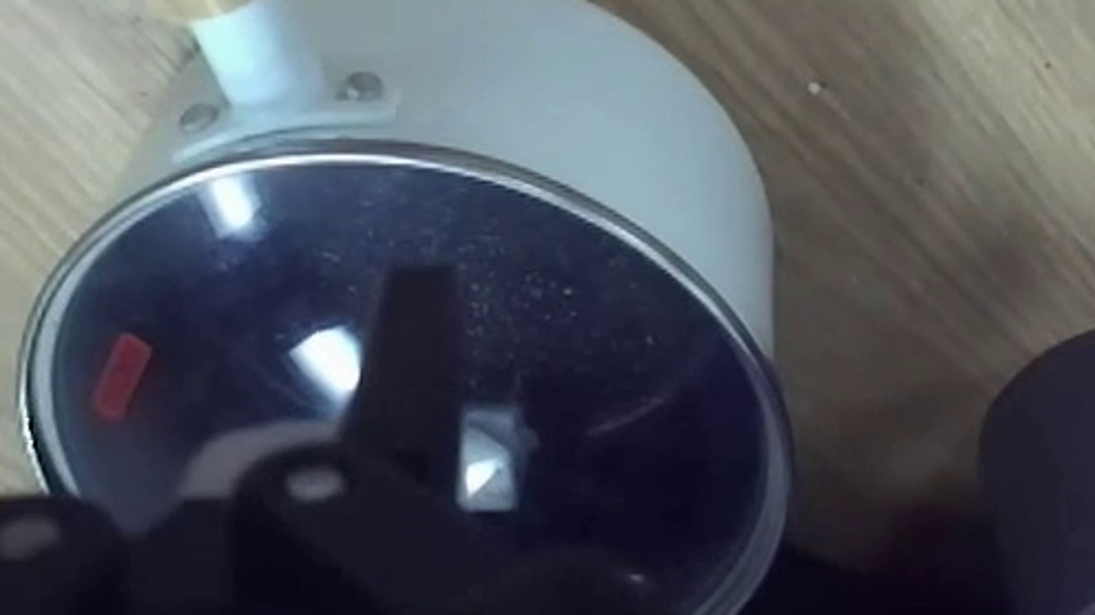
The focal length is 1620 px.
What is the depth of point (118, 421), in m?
0.349
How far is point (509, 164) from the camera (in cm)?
30.4
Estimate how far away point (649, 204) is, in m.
0.320
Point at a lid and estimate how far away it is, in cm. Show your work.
Position in the image: (200, 319)
Endpoints: (39, 296), (783, 424)
Size in the image = √((783 − 39)² + (424 − 296)²) = 755 px
Real size ≈ 15.5 cm
Depth = focal length × real size ÷ size in the image = 1620 × 15.5 ÷ 755 = 33.3 cm
